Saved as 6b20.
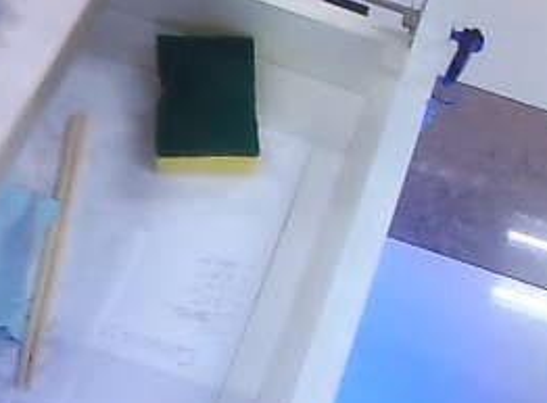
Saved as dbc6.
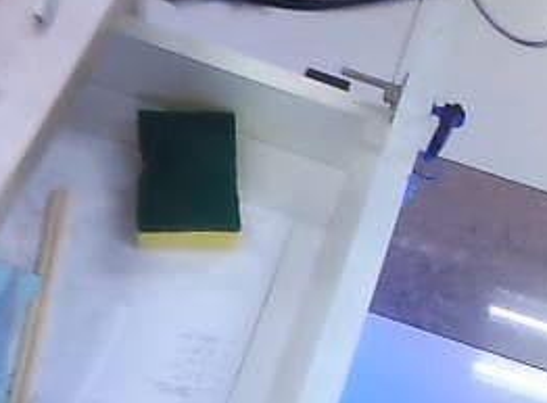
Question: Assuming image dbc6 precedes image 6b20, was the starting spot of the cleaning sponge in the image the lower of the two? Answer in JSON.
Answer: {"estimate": "yes"}

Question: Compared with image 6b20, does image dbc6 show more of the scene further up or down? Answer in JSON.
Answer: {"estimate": "up"}

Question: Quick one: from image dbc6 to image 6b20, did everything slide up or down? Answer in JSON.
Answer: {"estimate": "up"}

